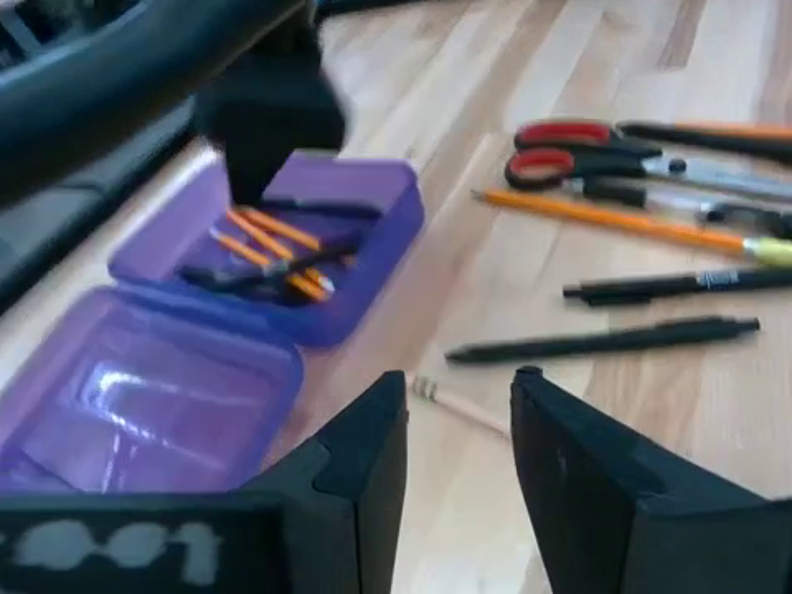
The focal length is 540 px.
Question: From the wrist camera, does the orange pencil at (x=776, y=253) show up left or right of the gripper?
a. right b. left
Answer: a. right

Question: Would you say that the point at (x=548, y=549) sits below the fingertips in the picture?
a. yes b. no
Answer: a. yes

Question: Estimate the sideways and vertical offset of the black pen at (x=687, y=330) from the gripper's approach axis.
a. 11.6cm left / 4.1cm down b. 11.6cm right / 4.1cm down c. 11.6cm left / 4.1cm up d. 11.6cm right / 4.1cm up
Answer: b. 11.6cm right / 4.1cm down

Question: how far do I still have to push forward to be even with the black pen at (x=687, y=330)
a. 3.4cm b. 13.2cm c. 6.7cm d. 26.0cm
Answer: b. 13.2cm

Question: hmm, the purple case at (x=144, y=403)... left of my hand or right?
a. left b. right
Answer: a. left

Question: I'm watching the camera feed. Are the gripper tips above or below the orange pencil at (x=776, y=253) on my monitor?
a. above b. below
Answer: b. below

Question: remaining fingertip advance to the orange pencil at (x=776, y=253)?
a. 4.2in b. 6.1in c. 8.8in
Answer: b. 6.1in

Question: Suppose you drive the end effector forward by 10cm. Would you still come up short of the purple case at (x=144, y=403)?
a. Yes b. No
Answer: a. Yes

